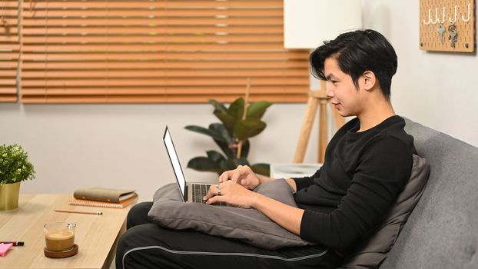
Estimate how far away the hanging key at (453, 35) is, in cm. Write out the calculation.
Edges: (452, 23), (454, 48)
Real size across the view ≈ 8.7 cm
Apparent size = √((454 − 452)² + (48 − 23)²) = 25 px
Focal length ≈ 660 px
Depth = focal length × real size ÷ apparent size = 660 × 8.7 ÷ 25 = 229.7 cm
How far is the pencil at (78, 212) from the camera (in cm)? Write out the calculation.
Edges: (53, 210), (103, 213)
Real size across the view ≈ 19.2 cm
Apparent size = √((103 − 53)² + (213 − 210)²) = 50 px
Depth = focal length × real size ÷ apparent size = 660 × 19.2 ÷ 50 = 253.4 cm
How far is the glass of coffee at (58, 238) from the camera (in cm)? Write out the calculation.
Edges: (44, 235), (75, 235)
Real size across the view ≈ 9.0 cm
Apparent size = 75 − 44 = 31 px
Depth = focal length × real size ÷ apparent size = 660 × 9.0 ÷ 31 = 191.6 cm
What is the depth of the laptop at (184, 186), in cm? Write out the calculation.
Edges: (162, 136), (205, 195)
Real size across the view ≈ 27.8 cm
Apparent size = √((205 − 162)² + (195 − 136)²) = 73 px
Depth = focal length × real size ÷ apparent size = 660 × 27.8 ÷ 73 = 251.3 cm
